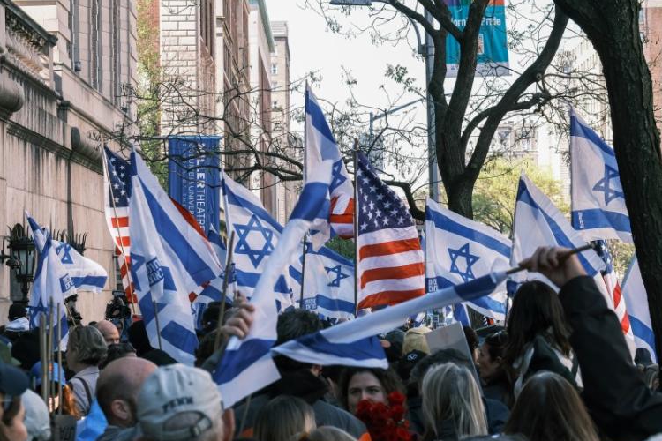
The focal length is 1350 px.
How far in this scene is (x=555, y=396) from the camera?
15.7 ft

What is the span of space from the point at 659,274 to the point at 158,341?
12.2 ft

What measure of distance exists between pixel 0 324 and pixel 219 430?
698 inches

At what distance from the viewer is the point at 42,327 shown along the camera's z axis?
7224 millimetres

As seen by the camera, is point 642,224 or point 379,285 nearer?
point 642,224

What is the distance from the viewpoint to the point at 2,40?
21015 millimetres

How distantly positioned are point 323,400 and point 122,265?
33.1ft

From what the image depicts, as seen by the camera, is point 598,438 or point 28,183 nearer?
point 598,438

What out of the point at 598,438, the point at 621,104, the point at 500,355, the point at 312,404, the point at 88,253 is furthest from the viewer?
the point at 88,253

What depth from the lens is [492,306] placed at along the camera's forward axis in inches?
575

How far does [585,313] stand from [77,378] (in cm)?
516

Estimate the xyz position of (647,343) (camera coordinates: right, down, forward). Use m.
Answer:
(2.75, 1.07, 11.75)

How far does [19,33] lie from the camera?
2301 centimetres

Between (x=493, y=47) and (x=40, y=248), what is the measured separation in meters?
8.42

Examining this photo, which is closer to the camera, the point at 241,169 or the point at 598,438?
the point at 598,438

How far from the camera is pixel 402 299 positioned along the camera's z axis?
41.2ft

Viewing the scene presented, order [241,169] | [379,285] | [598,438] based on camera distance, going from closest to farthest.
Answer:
[598,438] < [379,285] < [241,169]

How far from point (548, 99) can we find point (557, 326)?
14557mm

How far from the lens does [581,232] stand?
11.5 meters

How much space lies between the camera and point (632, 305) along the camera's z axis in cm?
1169

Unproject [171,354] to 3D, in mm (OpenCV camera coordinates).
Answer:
(-1012, 849, 8615)

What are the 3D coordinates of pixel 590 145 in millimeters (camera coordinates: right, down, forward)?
(2275, -653, 11835)

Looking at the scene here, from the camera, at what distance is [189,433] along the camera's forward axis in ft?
11.2
